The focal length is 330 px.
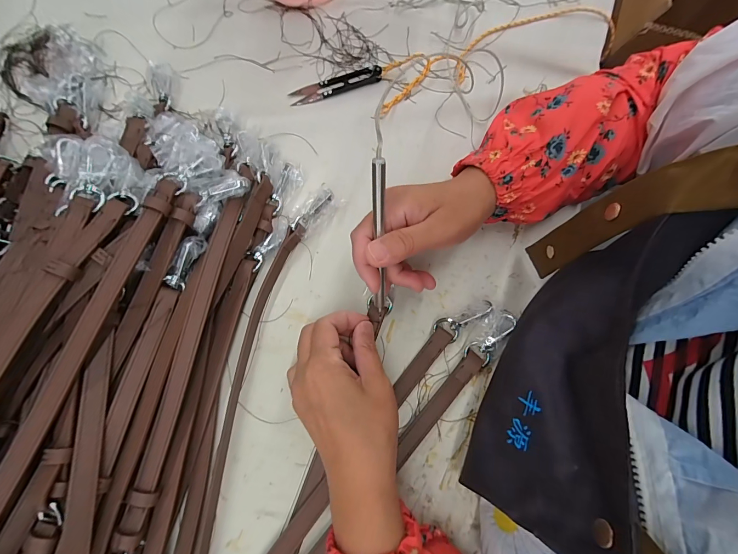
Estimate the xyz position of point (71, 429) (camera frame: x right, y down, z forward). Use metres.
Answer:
(-0.210, 0.108, 0.230)

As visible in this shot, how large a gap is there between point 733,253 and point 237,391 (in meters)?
0.340

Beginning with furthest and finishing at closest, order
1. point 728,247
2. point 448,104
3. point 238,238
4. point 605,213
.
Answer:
point 448,104 > point 238,238 > point 605,213 > point 728,247

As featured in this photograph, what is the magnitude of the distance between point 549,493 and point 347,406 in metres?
0.129

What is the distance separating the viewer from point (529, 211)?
28.4 centimetres

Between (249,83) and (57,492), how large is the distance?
1.280 ft

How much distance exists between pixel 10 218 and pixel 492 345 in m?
0.442

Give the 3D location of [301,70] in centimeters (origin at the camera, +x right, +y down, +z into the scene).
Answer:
(-7.6, -23.1, 36.5)

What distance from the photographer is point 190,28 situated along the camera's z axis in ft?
1.211

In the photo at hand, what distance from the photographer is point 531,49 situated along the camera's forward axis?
0.363 metres

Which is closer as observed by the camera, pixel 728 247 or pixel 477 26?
pixel 728 247

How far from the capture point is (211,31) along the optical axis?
0.368 metres

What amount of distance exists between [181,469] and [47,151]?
1.026 ft

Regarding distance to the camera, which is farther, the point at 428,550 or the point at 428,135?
the point at 428,135

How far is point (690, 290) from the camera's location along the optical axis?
175 mm

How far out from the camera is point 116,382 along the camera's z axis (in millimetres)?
255

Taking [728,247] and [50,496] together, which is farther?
[50,496]

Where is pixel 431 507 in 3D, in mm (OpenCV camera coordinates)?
(50, 186, 263)

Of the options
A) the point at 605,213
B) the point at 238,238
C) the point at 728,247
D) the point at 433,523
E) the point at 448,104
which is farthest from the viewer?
the point at 448,104

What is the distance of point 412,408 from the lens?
28.4 centimetres

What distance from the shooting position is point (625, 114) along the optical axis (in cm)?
26.6

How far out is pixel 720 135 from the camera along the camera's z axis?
0.211 metres

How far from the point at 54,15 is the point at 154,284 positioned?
14.84 inches
